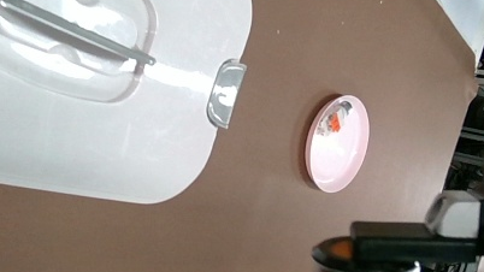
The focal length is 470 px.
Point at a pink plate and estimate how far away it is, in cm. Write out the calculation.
Pixel: (338, 137)
Edge pixels: (325, 190), (349, 95)
Apparent span = √((349 − 325)² + (190 − 95)²) = 98 px
Real span ≈ 17.9 cm
Depth = focal length × real span ÷ apparent span = 470 × 17.9 ÷ 98 = 85.8 cm
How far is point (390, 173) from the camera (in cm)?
108.0
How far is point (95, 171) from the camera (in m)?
0.36
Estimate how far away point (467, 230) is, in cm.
16.6
